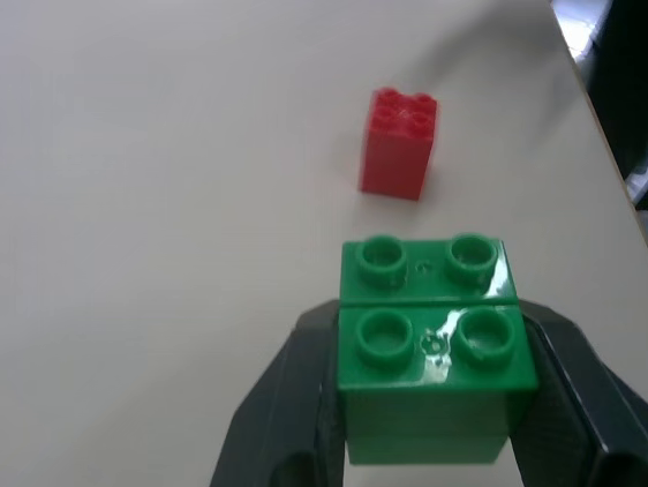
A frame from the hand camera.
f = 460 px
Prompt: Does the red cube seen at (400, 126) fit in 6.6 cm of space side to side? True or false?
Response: true

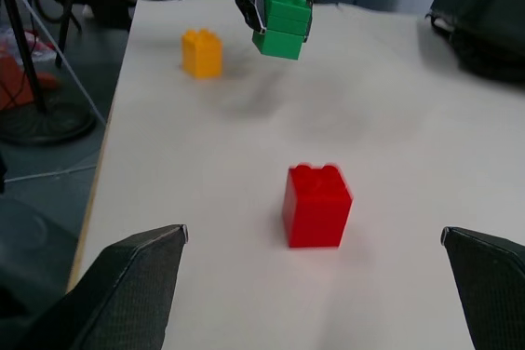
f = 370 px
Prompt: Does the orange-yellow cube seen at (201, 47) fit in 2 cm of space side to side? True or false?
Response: false

